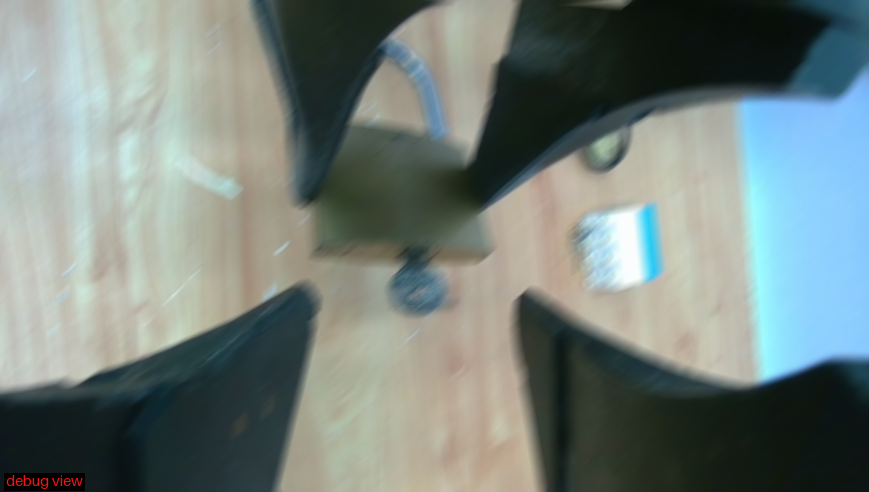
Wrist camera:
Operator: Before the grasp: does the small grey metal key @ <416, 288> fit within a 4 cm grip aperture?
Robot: Yes.
